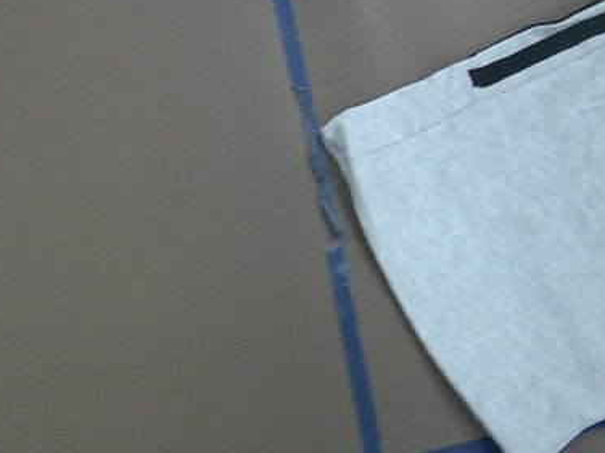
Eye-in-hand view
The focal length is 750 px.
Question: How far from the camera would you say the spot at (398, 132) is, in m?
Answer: 0.420 m

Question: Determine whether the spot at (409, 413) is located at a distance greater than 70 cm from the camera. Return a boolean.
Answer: False

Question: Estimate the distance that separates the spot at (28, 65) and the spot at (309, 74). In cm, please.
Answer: 15.0 cm

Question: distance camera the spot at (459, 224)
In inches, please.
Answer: 16.5 in

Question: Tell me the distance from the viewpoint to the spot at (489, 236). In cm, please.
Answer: 42.3 cm

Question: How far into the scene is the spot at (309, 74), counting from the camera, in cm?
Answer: 41.8 cm

